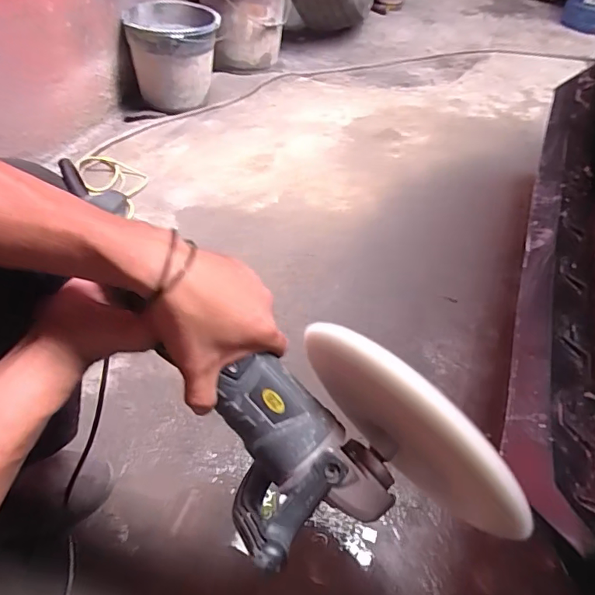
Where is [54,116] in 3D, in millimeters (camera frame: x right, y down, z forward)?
(-636, -470, 1285)

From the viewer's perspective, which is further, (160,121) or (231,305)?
(160,121)

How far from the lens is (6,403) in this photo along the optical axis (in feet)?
1.191

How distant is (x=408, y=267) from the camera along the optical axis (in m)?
1.090

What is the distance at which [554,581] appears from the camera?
24.94 inches

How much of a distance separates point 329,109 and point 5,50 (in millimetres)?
903

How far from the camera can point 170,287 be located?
0.351m

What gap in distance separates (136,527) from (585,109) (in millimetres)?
1173

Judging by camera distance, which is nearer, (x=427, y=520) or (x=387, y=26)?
(x=427, y=520)

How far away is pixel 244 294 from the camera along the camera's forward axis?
0.394 metres

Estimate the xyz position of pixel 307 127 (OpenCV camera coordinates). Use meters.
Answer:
(0.028, -0.513, 1.508)

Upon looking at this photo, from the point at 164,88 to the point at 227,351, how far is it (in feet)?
4.273

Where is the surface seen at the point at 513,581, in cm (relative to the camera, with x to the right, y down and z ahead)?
(29.3, 38.5, 64.8)

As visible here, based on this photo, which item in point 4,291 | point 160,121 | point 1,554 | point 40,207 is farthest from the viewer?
point 160,121

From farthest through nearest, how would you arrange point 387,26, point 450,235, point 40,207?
point 387,26 → point 450,235 → point 40,207

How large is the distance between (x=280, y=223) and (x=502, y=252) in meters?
0.510

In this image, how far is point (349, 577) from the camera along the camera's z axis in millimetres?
638

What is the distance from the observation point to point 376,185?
4.274 feet

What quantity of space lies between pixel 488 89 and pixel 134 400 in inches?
64.35

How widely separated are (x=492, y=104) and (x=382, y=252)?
93.4 cm

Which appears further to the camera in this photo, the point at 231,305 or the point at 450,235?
the point at 450,235

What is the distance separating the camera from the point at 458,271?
1.079 metres

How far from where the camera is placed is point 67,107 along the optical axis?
1.323 metres
